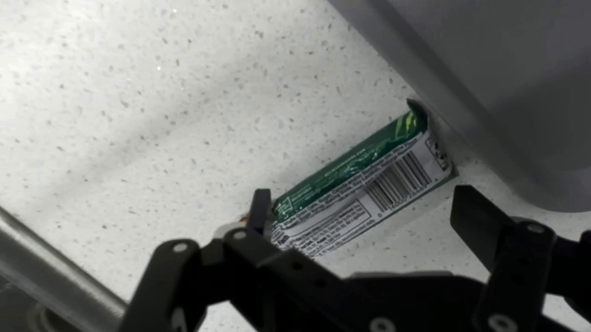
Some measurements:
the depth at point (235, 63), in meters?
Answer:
0.172m
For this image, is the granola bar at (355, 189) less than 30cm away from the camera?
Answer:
Yes
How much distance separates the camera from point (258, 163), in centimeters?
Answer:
19.6cm
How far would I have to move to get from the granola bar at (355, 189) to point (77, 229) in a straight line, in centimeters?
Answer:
17.4cm
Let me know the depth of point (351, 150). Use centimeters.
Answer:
18.8cm
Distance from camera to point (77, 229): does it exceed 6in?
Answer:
Yes
